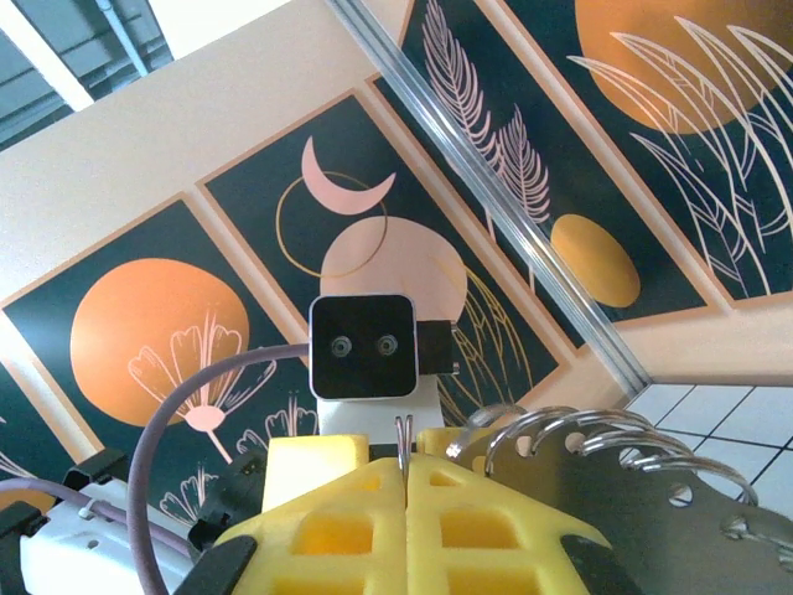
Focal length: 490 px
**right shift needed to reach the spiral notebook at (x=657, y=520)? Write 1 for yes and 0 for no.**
1

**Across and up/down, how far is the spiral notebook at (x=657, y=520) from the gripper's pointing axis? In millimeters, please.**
Right 63mm, down 30mm.

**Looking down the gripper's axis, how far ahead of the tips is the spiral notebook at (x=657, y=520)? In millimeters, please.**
16mm.

